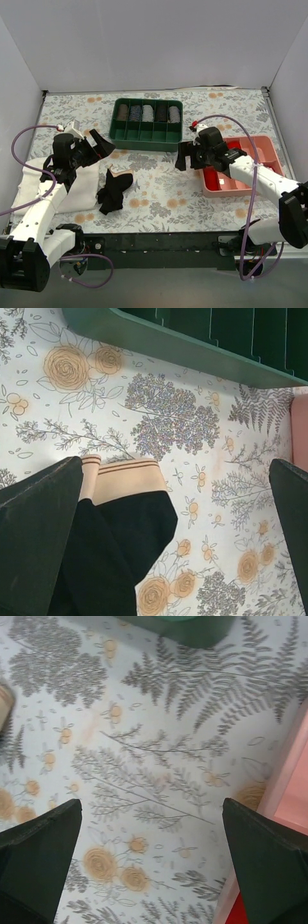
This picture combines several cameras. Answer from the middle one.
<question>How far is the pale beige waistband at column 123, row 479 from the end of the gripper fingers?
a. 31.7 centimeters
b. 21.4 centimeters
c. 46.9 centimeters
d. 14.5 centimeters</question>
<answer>d</answer>
